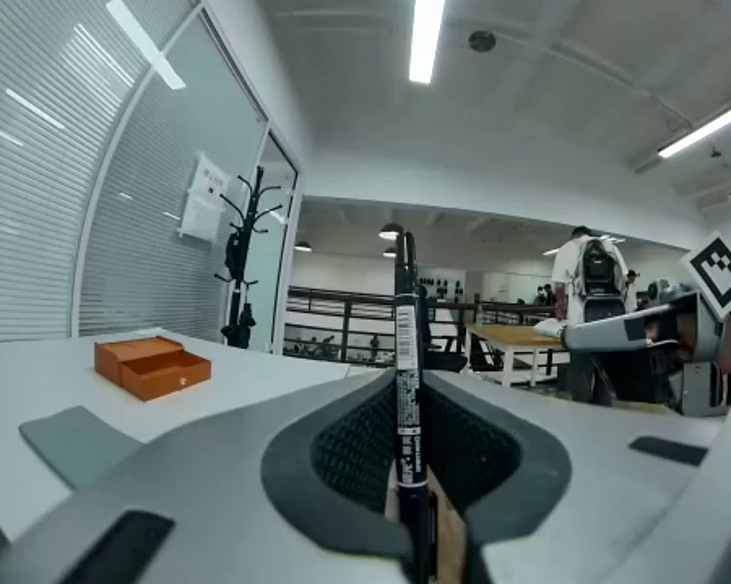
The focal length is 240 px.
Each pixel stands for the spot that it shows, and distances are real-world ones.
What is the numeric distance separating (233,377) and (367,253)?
3.726 metres

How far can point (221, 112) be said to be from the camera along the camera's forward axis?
48.45 inches

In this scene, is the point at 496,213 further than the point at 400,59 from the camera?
Yes

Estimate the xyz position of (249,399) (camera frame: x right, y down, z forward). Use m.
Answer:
(-0.316, 0.295, 0.642)

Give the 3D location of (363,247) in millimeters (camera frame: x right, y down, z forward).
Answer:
(-54, -793, 4362)

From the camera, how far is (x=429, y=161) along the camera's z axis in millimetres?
2612

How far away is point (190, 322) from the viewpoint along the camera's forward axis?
1400 millimetres

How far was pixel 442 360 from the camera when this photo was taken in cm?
213.7

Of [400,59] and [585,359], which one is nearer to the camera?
[585,359]

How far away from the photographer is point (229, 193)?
1541 millimetres

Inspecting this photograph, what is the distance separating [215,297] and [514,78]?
349.7cm

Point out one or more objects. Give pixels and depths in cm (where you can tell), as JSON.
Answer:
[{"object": "black pen", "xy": [408, 370], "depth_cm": 10.4}, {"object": "box", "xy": [150, 365]}, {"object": "notebook", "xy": [77, 438]}]

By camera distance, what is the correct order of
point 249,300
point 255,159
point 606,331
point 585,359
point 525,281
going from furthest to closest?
point 525,281, point 249,300, point 255,159, point 585,359, point 606,331

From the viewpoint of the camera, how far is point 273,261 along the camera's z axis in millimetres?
2555

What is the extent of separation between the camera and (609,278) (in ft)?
3.688

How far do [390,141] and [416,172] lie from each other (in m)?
0.534

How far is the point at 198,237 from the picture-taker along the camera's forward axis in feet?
4.441

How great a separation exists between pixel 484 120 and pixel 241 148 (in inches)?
114.32
